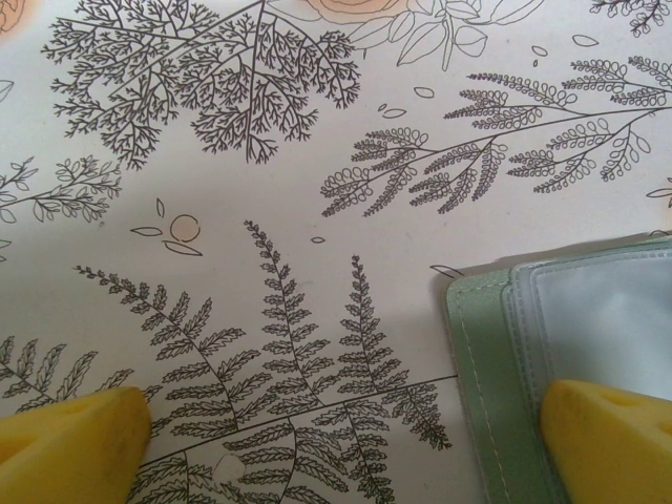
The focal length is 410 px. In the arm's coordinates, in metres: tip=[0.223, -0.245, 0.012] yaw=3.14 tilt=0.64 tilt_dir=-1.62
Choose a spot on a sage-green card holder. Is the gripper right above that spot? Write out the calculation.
Sage-green card holder: at (586, 317)
Where the gripper would land: (347, 400)
Gap right in the image: about 0.058 m
Gap up in the image: about 0.018 m
Image right, in the arm's axes = (cos(yaw), sin(yaw)) = (cos(3.14), sin(3.14)) = (-1.000, 0.002)
Image up, in the arm's axes = (-sin(yaw), cos(yaw)) = (-0.002, -1.000)
Move = gap right * image right + gap up * image up = 0.058 * (-1.000, 0.002) + 0.018 * (-0.002, -1.000) = (-0.058, -0.018) m
New position = tip + move = (0.223, -0.245) + (-0.058, -0.018) = (0.165, -0.263) m
Length of the move = sqrt((-0.058)^2 + (-0.018)^2) = 0.061 m
Lined up (within 0.02 m)? 0.061 >= 0.02, so no
